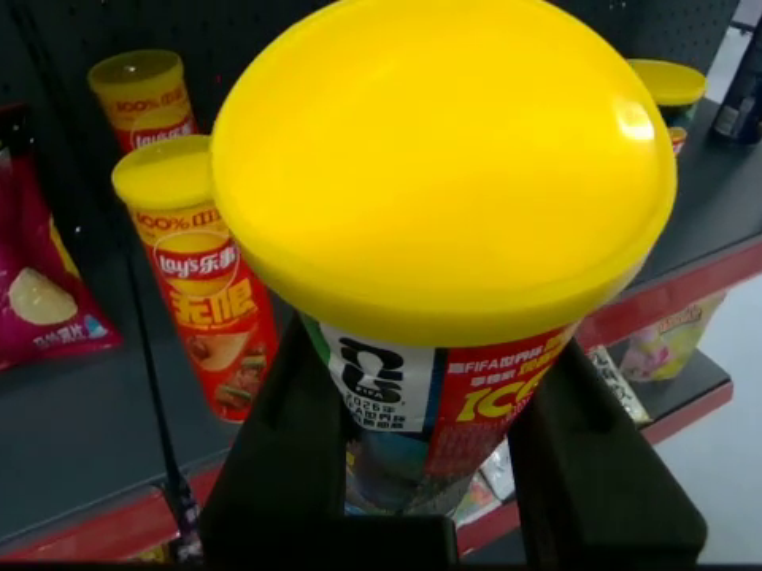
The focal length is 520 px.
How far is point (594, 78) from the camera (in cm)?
6.5
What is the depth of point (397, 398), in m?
0.075
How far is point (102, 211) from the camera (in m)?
0.526
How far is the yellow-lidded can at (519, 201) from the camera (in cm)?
6.3
